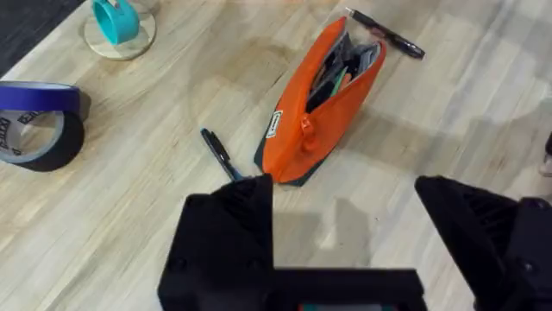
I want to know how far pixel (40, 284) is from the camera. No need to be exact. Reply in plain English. The estimated depth of pixel (40, 284) from the camera is 38 cm.
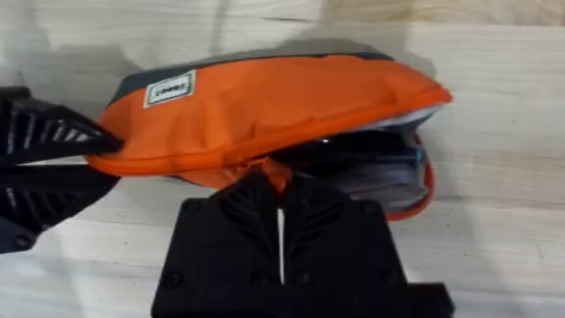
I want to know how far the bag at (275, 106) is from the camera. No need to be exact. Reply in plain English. The estimated depth of the bag at (275, 106) from the camera is 20 cm.
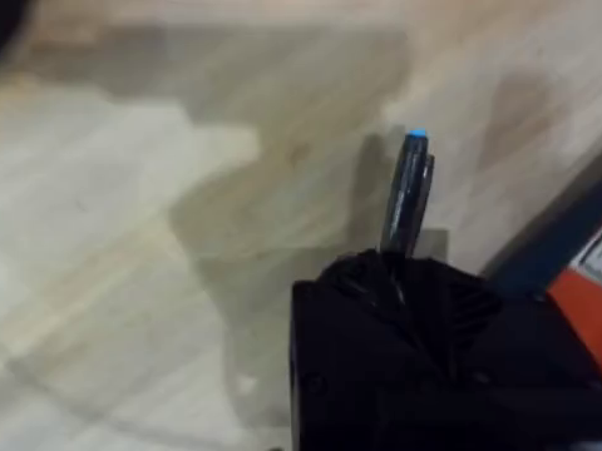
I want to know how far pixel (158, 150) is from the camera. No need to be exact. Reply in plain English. The estimated depth of pixel (158, 150) from the camera is 20 cm.
